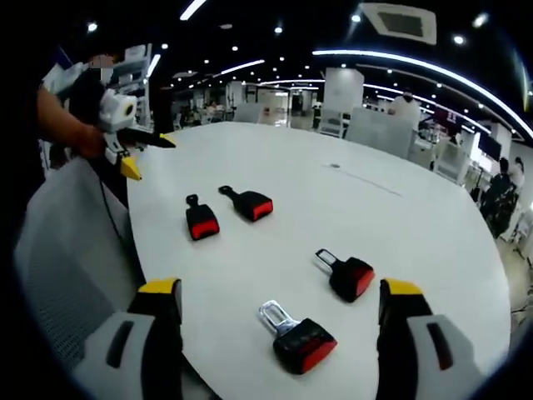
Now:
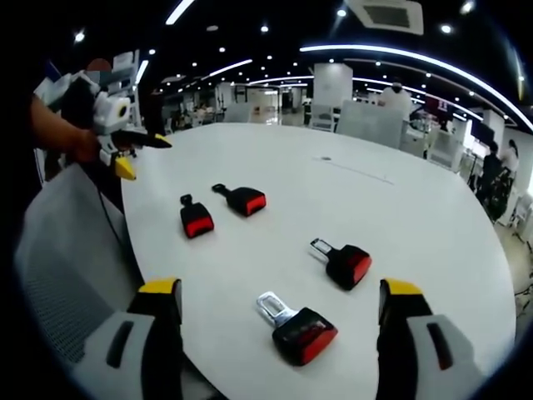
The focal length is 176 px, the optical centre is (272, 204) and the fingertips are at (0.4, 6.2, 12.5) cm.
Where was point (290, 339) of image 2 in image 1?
[291, 348]
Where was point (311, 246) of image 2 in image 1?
[316, 256]
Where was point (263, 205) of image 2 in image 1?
[270, 211]
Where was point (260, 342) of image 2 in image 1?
[260, 349]
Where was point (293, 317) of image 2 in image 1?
[295, 327]
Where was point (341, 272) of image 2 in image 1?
[345, 284]
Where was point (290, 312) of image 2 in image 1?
[292, 321]
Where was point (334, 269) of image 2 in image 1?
[337, 281]
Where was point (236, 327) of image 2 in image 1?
[237, 334]
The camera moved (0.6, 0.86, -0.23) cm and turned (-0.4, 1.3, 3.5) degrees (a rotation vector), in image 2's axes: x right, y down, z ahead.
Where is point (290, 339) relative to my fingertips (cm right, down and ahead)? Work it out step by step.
In image 1: (291, 348)
Lens distortion: too large to triangulate
Estimated depth ≈ 12.0 cm
Right of the camera ≈ 1.5 cm
Down from the camera ≈ 11.7 cm
From the fingertips = (right, down, depth) - fingertips = (1.5, 11.7, 12.0) - (0.4, 6.2, 12.5) = (1.1, 5.5, -0.5) cm
Between the fingers? no
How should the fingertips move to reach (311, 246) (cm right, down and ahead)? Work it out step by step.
In image 1: (316, 256)
Lens distortion: small
Corrected for the turn = (316, 256) rotated by (0.4, -1.3, -3.5) degrees = (315, 252)
Disparity in y = 252 - 246 = 6 px, too small to triangulate
Estimated depth ≈ 24.3 cm
Right of the camera ≈ 5.5 cm
Down from the camera ≈ 6.0 cm
From the fingertips = (right, down, depth) - fingertips = (5.5, 6.0, 24.3) - (0.4, 6.2, 12.5) = (5.1, -0.2, 11.8) cm
Between the fingers? no
